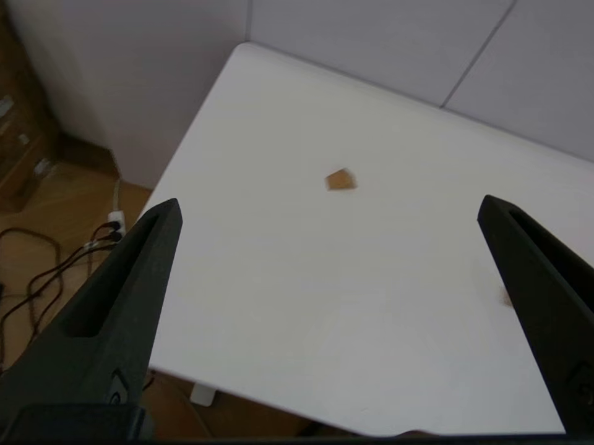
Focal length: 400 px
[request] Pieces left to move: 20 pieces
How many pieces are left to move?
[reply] There are 20 pieces left to move.
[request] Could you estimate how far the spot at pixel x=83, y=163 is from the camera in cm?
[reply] Roughly 142.3 centimeters
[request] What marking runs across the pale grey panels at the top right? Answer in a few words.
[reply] A thin dark seam line
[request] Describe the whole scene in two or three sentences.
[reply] A camera looks down past two dark gripper fingers at a mostly empty white surface with a small tan piece on it and another partly hidden behind the right finger. Pale grey panels stand behind the surface. On the left, black cables and a white plug connector lie over a brown floor.
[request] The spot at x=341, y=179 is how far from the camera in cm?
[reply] Roughly 64.4 centimeters
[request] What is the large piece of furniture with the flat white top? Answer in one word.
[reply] Table
